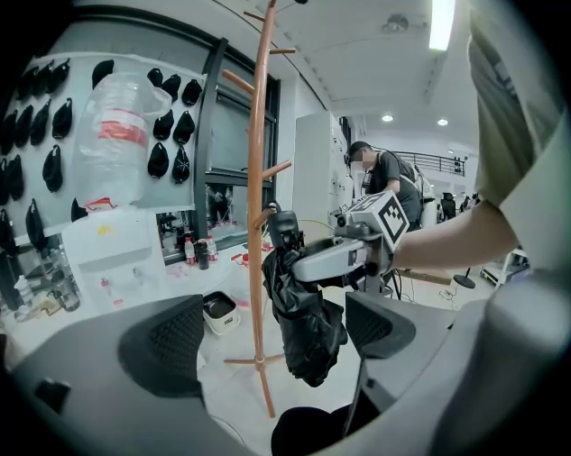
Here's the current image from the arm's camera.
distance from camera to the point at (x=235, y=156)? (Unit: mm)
1154
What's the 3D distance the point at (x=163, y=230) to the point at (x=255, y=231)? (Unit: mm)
998
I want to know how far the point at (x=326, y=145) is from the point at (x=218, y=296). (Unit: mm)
1641
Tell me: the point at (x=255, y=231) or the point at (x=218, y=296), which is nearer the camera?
point at (x=255, y=231)
